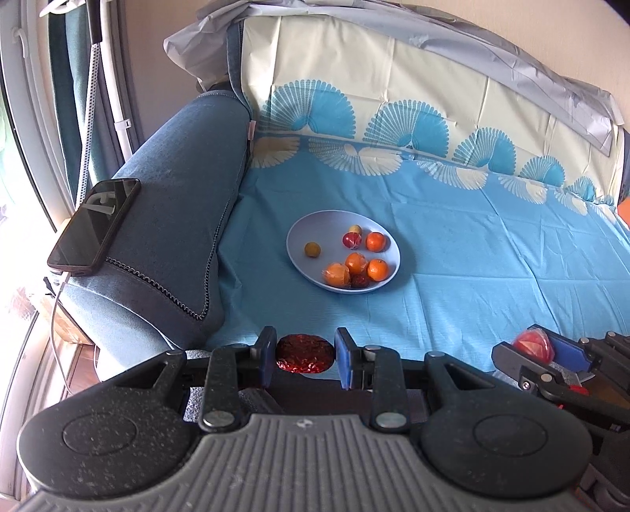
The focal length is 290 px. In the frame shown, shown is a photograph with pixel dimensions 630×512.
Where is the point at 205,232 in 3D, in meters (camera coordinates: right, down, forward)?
(-0.150, -0.045, 0.415)

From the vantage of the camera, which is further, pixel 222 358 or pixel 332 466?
pixel 222 358

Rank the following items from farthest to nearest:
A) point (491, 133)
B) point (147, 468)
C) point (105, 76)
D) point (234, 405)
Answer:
point (491, 133) > point (105, 76) > point (234, 405) > point (147, 468)

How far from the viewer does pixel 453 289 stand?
0.477 meters

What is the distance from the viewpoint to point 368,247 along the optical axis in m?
0.518

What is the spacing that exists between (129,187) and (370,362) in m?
0.365

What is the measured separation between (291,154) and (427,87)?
44.4 cm

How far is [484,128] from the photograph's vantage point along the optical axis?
2.387 feet

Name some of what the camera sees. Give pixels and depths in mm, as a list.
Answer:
- black phone (95,227): 270 mm
- dark red wrinkled fruit (304,353): 131 mm
- sheet-covered backrest (433,99): 689 mm
- blue sofa armrest (177,205): 361 mm
- pale blue plate (303,236): 519 mm

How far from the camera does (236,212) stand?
1.857 ft

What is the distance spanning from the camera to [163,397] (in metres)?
0.065

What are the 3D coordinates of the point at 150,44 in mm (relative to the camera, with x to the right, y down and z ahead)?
(-537, -748, 684)

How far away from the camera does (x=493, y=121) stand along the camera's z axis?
2.333ft

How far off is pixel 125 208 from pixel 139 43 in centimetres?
86.3

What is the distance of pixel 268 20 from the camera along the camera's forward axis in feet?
1.853

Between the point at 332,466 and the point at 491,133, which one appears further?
the point at 491,133

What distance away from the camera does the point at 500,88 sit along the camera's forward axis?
2.101 ft

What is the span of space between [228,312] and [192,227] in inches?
4.93
